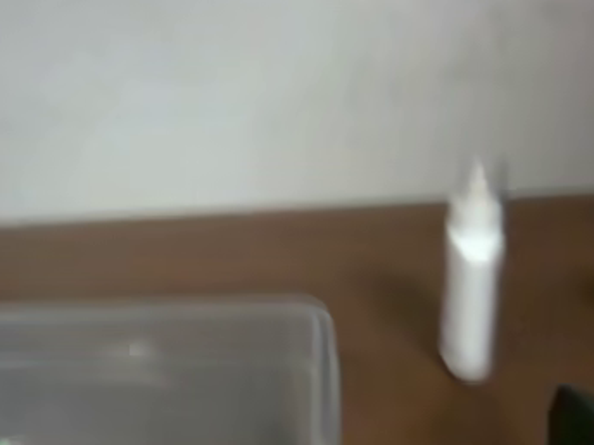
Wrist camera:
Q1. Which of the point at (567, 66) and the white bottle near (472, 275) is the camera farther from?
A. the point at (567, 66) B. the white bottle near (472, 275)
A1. A

